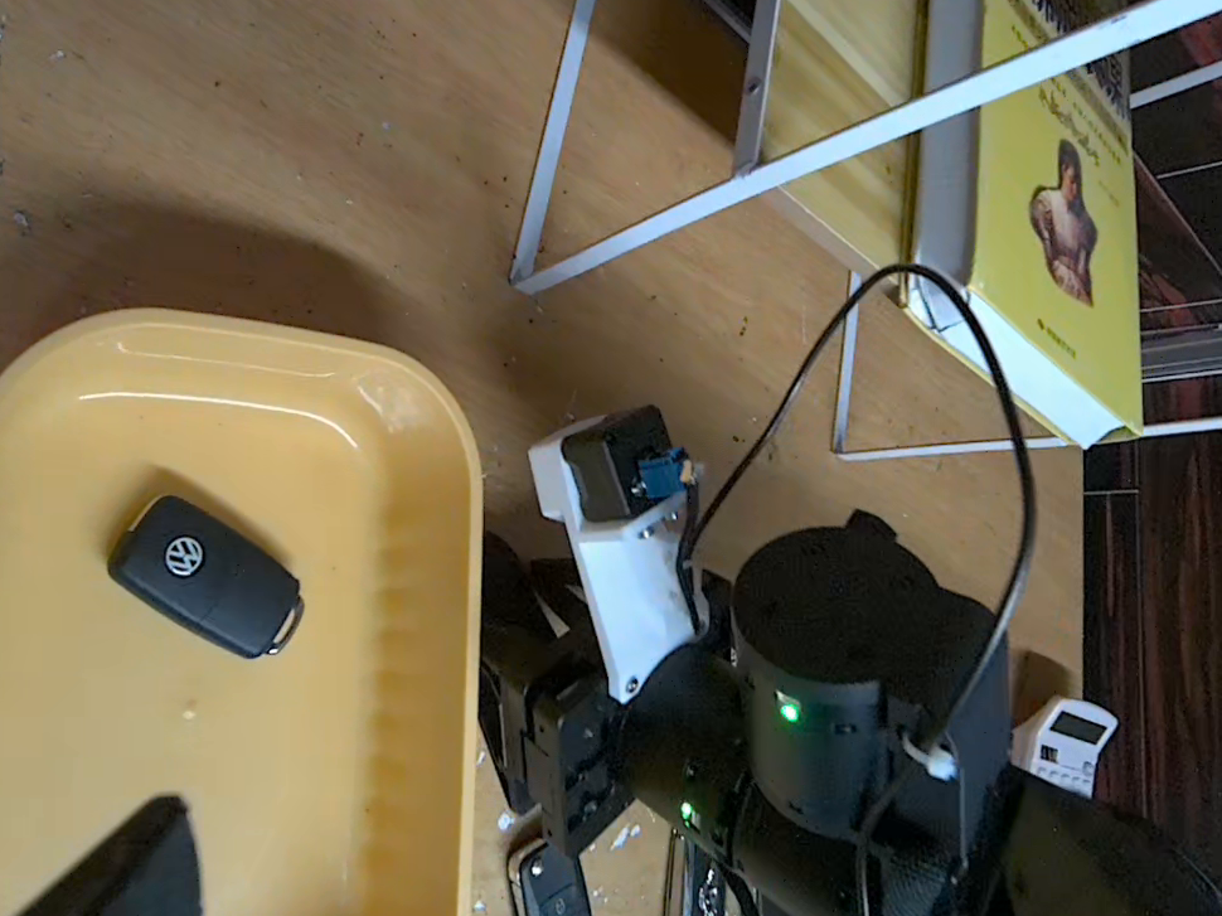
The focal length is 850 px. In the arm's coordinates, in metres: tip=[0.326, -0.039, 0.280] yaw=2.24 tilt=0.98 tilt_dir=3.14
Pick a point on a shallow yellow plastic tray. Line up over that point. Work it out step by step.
Shallow yellow plastic tray: at (83, 708)
Spot straight below the gripper: (598, 831)
Gap right in the picture ~ 0.009 m, after correcting for the viewing angle (in raw pixels, the point is left of the landing spot)
Gap up in the picture ~ -0.016 m, after correcting for the viewing angle (in raw pixels, the point is above the landing spot)
Picture right, in the arm's axes = (cos(yaw), sin(yaw)) = (cos(2.24), sin(2.24)) = (-0.620, 0.784)
Picture up, in the arm's axes = (-sin(yaw), cos(yaw)) = (-0.784, -0.620)
Move = gap right * picture right + gap up * picture up = 0.009 * (-0.620, 0.784) + (-0.016) * (-0.784, -0.620) = (0.007, 0.017) m
Goal = tip + move = (0.326, -0.039) + (0.007, 0.017) = (0.333, -0.022) m
Length of the move = sqrt(0.007**2 + 0.017**2) = 0.018 m
Lined up to begin with (within 0.02 m)? 0.018 < 0.02, so yes
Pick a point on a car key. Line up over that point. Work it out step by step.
Car key: at (184, 561)
Spot straight below the gripper: (598, 831)
Gap right in the picture ~ 0.031 m, after correcting for the viewing angle (in raw pixels, the point is left of the landing spot)
Gap up in the picture ~ 0.031 m
Picture right, in the arm's axes = (cos(yaw), sin(yaw)) = (cos(2.24), sin(2.24)) = (-0.620, 0.784)
Picture up, in the arm's axes = (-sin(yaw), cos(yaw)) = (-0.784, -0.620)
Move = gap right * picture right + gap up * picture up = 0.031 * (-0.620, 0.784) + 0.031 * (-0.784, -0.620) = (-0.044, 0.005) m
Goal = tip + move = (0.326, -0.039) + (-0.044, 0.005) = (0.282, -0.034) m
Length of the move = sqrt((-0.044)**2 + 0.005**2) = 0.044 m
Lined up to begin with (within 0.02 m)? 0.044 >= 0.02, so no
